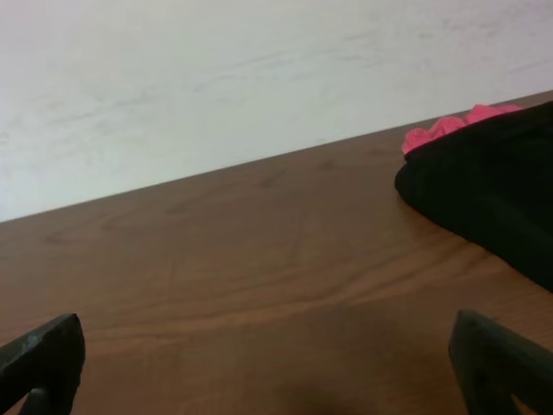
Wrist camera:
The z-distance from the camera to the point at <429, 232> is 0.377 meters.
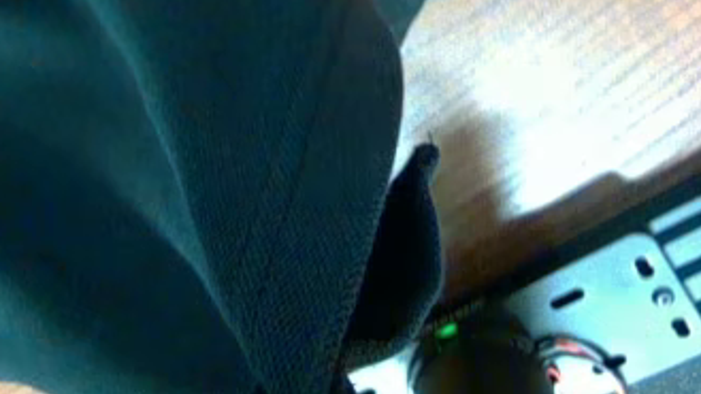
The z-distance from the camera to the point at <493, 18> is 0.305 meters.
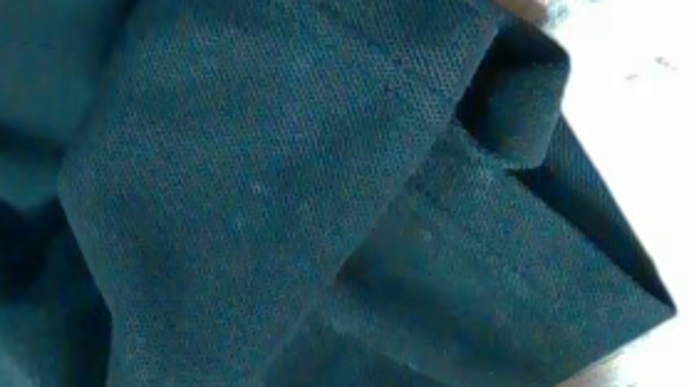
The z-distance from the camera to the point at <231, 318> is 0.185 meters.
